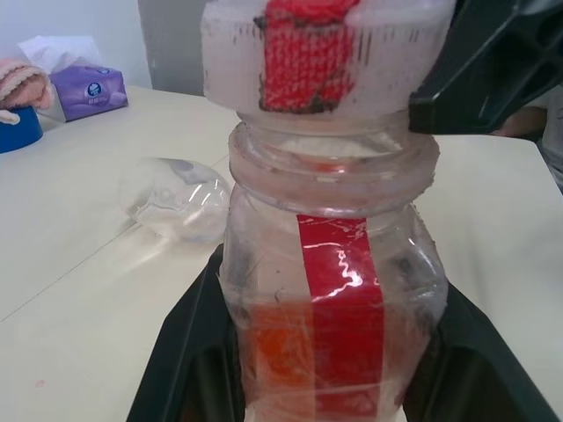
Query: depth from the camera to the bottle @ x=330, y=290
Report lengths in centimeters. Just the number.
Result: 6
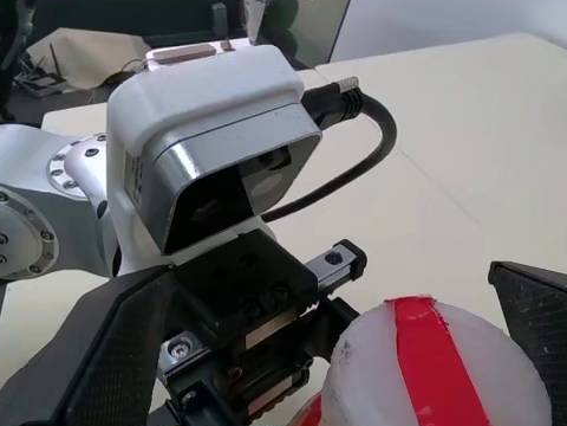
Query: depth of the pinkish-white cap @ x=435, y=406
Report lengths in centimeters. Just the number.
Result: 7
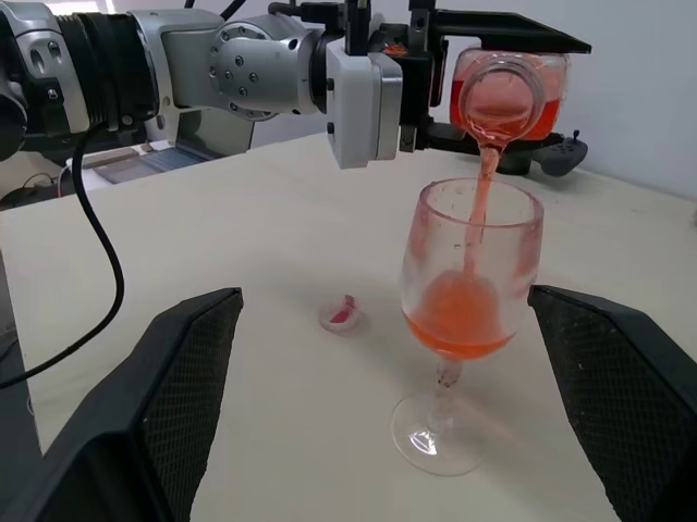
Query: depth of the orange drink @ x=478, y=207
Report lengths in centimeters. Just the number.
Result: 21
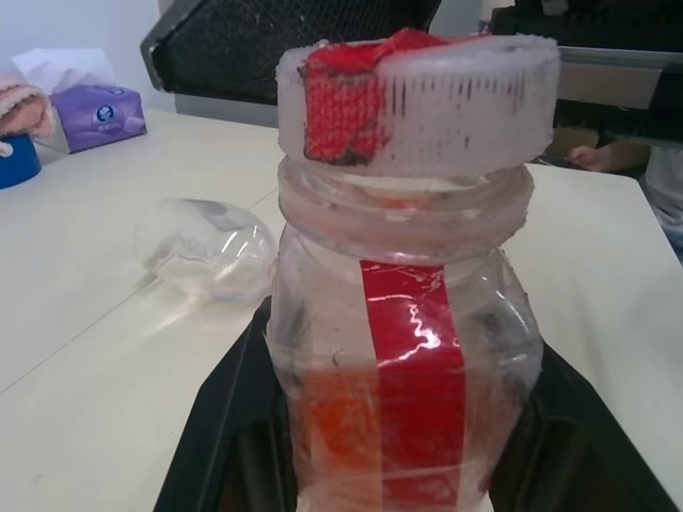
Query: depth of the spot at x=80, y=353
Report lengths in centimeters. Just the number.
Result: 25
